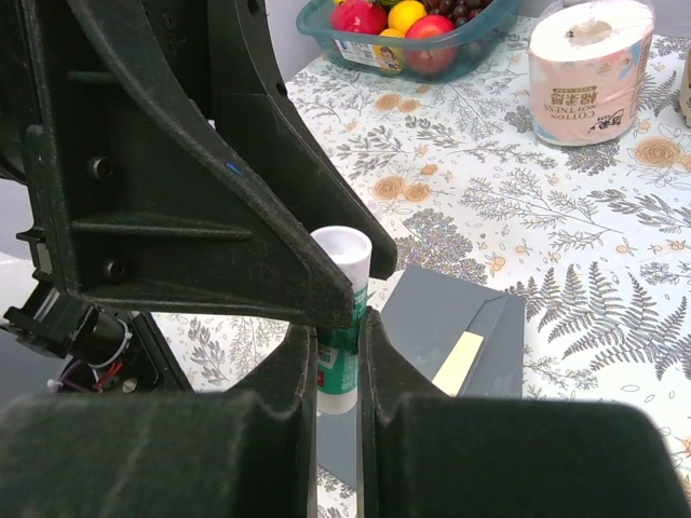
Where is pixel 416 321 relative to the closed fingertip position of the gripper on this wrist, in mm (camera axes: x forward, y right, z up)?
(273, 71, -38)

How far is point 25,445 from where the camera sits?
0.102 feet

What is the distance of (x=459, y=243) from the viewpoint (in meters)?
0.457

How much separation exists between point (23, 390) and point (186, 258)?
631 mm

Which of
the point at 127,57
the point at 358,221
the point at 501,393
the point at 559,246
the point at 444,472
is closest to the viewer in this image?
the point at 444,472

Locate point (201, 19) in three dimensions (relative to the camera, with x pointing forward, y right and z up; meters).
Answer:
(0.145, -0.050, 0.084)

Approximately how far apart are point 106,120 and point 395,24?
65.5 centimetres

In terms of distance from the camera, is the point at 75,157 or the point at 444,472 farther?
the point at 75,157

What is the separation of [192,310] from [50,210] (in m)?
0.049

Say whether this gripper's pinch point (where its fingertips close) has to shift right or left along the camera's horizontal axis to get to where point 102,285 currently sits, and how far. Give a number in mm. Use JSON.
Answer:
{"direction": "left", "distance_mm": 72}

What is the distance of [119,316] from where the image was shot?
0.576 m

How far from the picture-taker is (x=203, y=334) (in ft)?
1.689

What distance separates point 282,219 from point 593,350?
33.6cm

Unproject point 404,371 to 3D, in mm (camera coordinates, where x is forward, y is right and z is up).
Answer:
(92, 13, -23)

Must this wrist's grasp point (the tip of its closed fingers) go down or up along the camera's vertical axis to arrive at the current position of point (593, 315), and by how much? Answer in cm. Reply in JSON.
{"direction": "down", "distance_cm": 2.6}

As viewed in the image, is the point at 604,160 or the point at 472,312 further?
the point at 604,160

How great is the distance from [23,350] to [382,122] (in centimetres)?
63.6

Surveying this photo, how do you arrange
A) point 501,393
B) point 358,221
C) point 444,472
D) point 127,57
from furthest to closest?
point 501,393, point 358,221, point 127,57, point 444,472

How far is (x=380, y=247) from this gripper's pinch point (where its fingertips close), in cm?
2.8

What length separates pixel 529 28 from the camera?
2.045 feet

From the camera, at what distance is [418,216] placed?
1.634 feet

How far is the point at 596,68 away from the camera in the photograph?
0.393 m

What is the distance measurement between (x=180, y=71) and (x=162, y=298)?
77mm

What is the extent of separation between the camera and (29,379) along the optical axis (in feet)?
1.932

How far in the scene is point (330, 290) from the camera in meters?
0.114

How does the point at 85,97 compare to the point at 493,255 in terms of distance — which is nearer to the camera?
the point at 85,97

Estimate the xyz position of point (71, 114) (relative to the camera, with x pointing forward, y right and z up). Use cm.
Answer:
(10.9, -7.1, 3.9)
